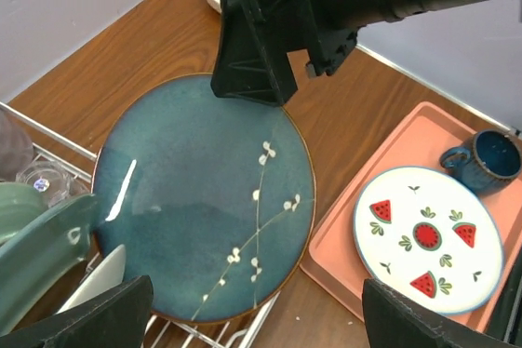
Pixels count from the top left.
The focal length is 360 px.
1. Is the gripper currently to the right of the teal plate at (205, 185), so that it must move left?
Yep.
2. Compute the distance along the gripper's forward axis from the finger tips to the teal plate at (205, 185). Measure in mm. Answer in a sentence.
Looking down the gripper's axis, the fingertips are behind the teal plate at (205, 185) by 166 mm.
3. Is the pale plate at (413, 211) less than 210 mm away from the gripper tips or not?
Nope.
